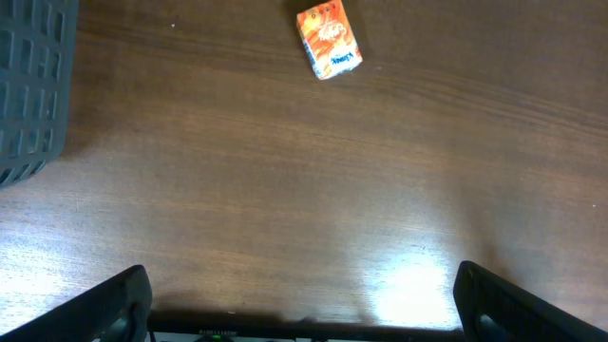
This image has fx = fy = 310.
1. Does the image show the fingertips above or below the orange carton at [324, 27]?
Below.
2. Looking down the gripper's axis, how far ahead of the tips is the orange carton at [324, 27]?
12.0 in.
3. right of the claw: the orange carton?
Yes.
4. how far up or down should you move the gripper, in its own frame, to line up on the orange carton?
Up 2.6 in.
